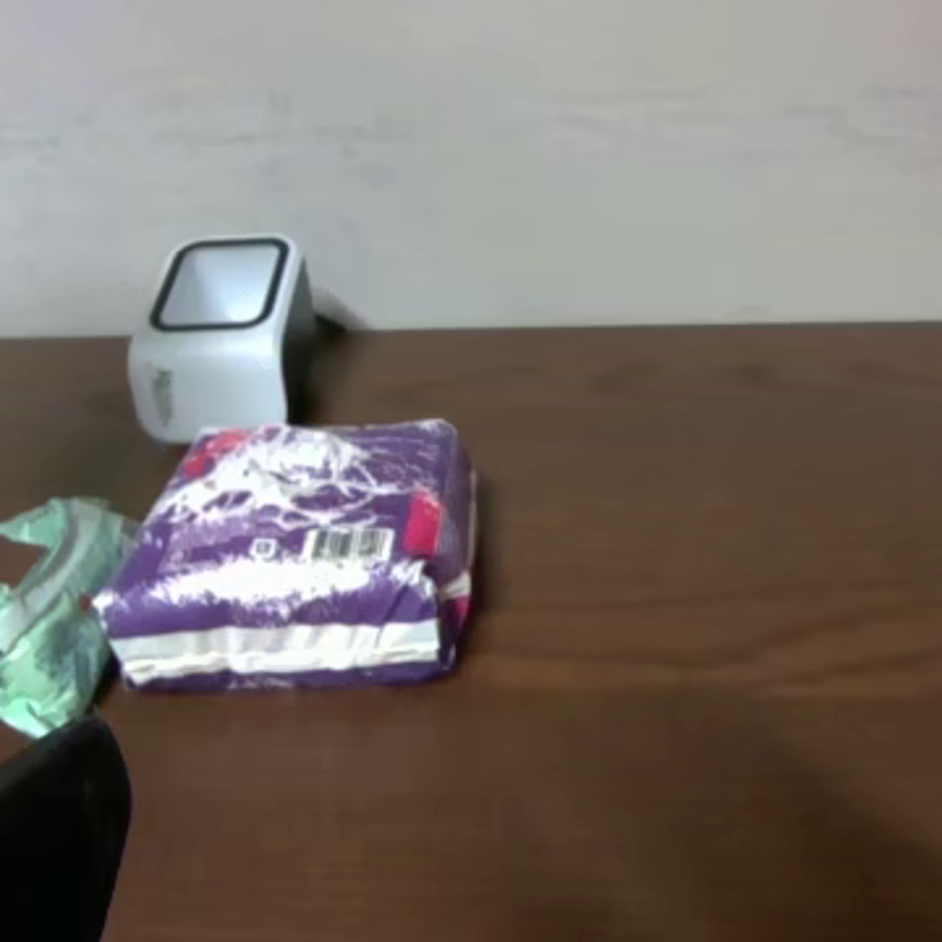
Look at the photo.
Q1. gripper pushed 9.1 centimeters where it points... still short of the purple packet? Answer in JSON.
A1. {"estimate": true}

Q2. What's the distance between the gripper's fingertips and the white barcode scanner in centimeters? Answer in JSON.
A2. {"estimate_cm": 42.4}

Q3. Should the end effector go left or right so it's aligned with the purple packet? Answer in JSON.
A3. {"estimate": "left"}

